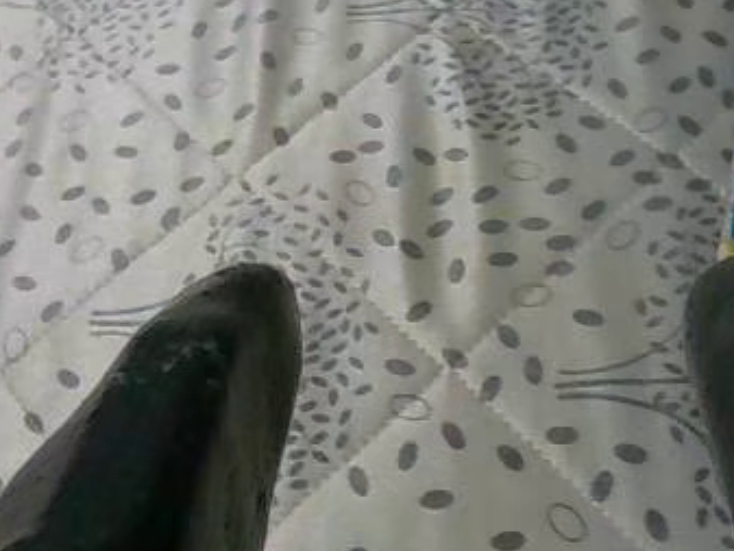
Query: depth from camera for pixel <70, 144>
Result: about 33.0 centimeters
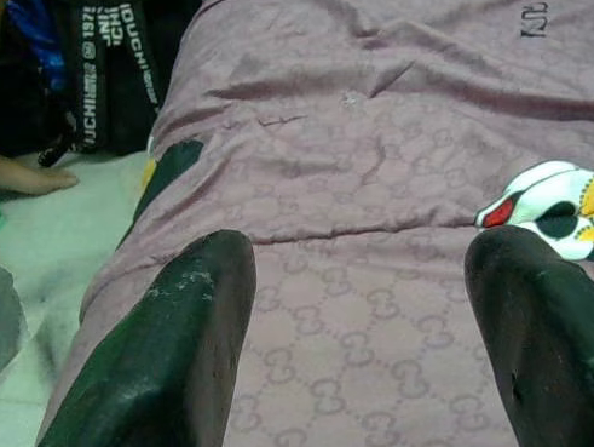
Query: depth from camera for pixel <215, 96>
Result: about 41.8 centimeters
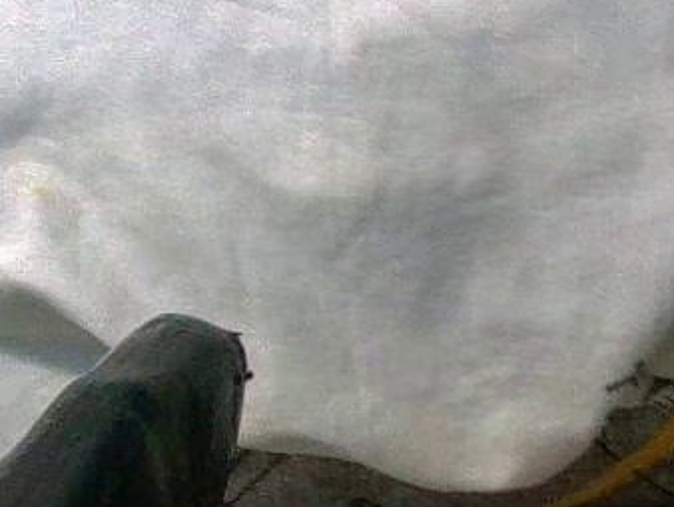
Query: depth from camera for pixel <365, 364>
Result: about 20.5 centimeters
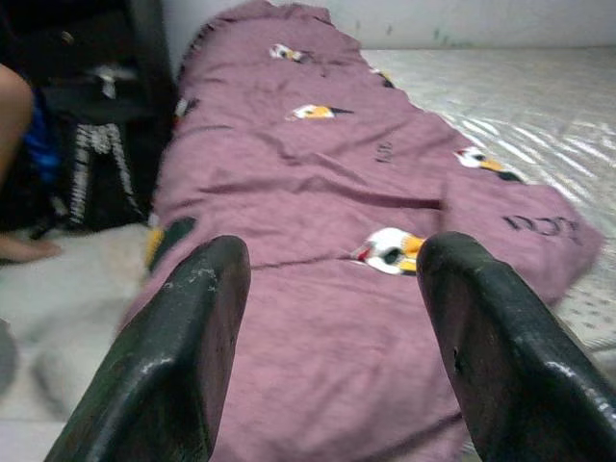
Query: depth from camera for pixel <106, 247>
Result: about 109.5 centimeters
